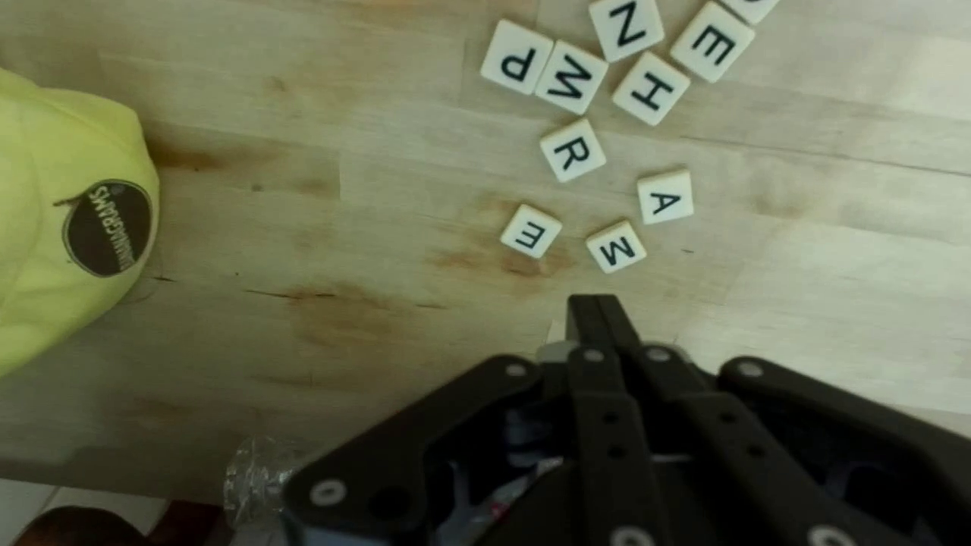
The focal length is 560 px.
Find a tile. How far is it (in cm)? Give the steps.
Location: (652, 88)
Endpoints: (627, 74), (673, 105)
Size in the image = √((673 − 627)² + (105 − 74)²) = 55 px
Actual size ≈ 1.9 cm
Distance from the camera = focal length × actual size / size in the image = 560 × 1.9 / 55 = 19.3 cm
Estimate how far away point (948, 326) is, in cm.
24.4
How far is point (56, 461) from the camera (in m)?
0.355
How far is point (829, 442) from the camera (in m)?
0.104
